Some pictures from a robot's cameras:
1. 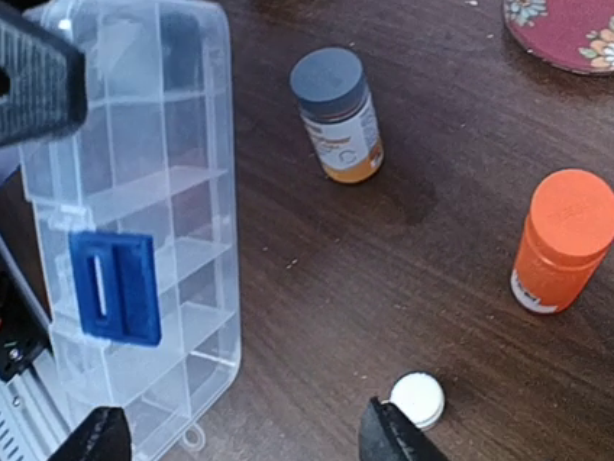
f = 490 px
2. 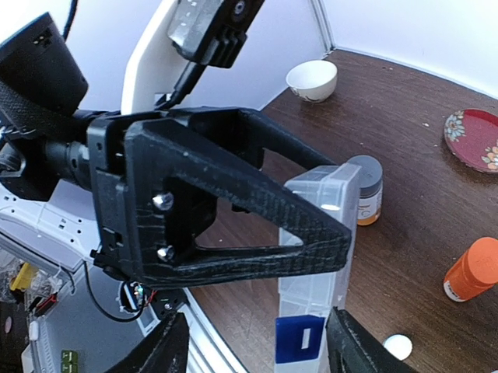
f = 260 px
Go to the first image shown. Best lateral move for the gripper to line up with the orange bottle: right.
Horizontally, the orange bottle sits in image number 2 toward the right.
